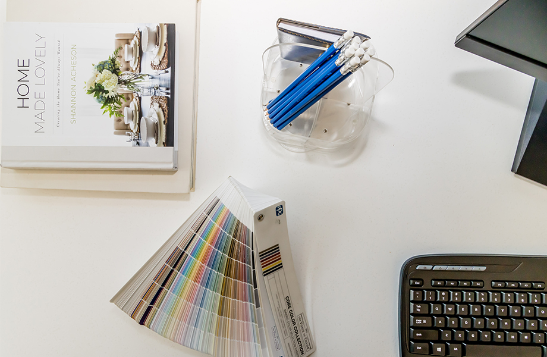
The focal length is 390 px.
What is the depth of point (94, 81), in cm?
55.0
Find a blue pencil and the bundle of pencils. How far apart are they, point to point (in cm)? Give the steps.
Blue pencil: at (323, 90), depth ≈ 47.6 cm
Bundle of pencils: at (319, 78), depth ≈ 46.8 cm
Difference across the image ≈ 1.4 cm
Depth difference = 47.6 − 46.8 = 0.8 cm
Distance = √(difference across the image² + depth difference²) = √(1.4² + 0.8²) = 1.6 cm
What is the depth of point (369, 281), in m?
0.57
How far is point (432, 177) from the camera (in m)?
0.57
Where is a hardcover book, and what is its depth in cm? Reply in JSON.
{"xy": [90, 96], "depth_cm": 55.0}
